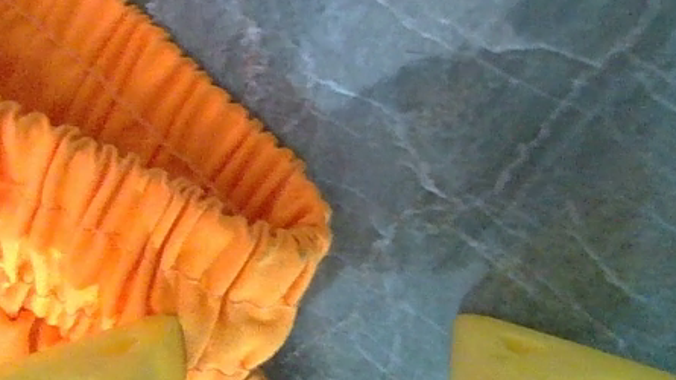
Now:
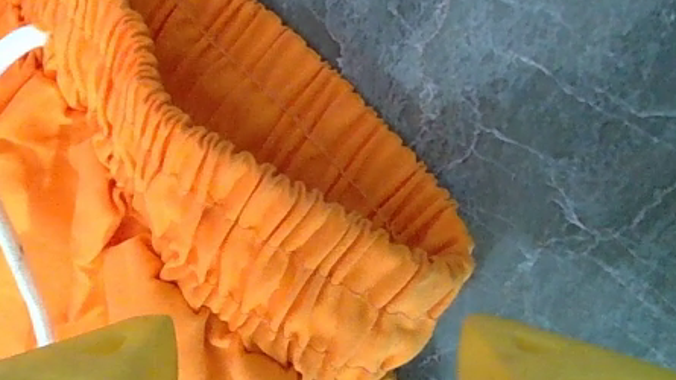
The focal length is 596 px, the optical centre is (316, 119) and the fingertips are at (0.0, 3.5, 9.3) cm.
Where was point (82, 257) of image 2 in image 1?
out of view
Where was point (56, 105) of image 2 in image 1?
out of view
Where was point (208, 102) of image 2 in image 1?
out of view
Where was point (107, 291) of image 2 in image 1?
out of view
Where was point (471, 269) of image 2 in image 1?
[327, 244]
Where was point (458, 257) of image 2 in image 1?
[311, 229]
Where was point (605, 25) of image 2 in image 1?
out of view
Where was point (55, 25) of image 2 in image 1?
out of view
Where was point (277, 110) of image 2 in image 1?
[79, 70]
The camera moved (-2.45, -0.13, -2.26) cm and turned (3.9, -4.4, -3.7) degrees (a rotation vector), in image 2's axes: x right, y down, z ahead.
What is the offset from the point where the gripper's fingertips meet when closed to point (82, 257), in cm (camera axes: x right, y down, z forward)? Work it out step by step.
In image 1: out of view, so can't triangulate
Depth ≈ 14.9 cm
Right of the camera = (x − centre x) × depth ÷ focal length = (82 − 316) × 14.9 ÷ 596 = -5.8 cm
Down from the camera = (y − centre y) × depth ÷ focal length = (257 − 119) × 14.9 ÷ 596 = 3.5 cm
From the fingertips = (right, down, depth) − fingertips = (-5.8, 3.5, 14.9) − (0.0, 3.5, 9.3) = (-5.8, 0.0, 5.6) cm
Between the fingers? no
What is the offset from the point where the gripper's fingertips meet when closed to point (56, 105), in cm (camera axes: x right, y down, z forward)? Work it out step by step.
In image 1: out of view, so can't triangulate
Depth ≈ 14.6 cm
Right of the camera = (x − centre x) × depth ÷ focal length = (56 − 316) × 14.6 ÷ 596 = -6.4 cm
Down from the camera = (y − centre y) × depth ÷ focal length = (105 − 119) × 14.6 ÷ 596 = -0.3 cm
From the fingertips = (right, down, depth) − fingertips = (-6.4, -0.3, 14.6) − (0.0, 3.5, 9.3) = (-6.4, -3.8, 5.3) cm
Between the fingers? no
